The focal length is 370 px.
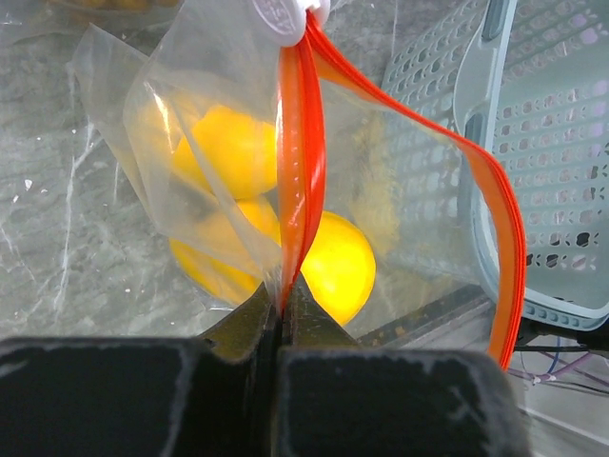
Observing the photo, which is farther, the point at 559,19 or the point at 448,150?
the point at 559,19

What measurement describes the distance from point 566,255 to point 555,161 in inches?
4.04

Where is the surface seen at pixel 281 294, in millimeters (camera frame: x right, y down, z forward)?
(-7, 19, 114)

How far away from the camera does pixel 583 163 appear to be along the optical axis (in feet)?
1.171

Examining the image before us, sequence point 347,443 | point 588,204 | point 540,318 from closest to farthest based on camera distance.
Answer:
point 347,443, point 540,318, point 588,204

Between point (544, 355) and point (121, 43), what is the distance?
673 millimetres

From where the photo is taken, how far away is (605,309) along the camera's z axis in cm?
28.9

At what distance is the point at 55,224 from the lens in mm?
267

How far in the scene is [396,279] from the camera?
1.367 feet

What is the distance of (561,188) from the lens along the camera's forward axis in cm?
36.7

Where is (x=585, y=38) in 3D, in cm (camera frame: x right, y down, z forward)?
(27.5, -18.8, 36.0)

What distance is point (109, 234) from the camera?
28.4 cm

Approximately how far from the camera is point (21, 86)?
0.849 feet

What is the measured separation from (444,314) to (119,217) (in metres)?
0.379

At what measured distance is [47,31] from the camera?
266mm

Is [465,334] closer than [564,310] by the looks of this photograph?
No

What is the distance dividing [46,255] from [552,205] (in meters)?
0.449

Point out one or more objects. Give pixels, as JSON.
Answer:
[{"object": "orange zipper strip", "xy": [303, 162]}]
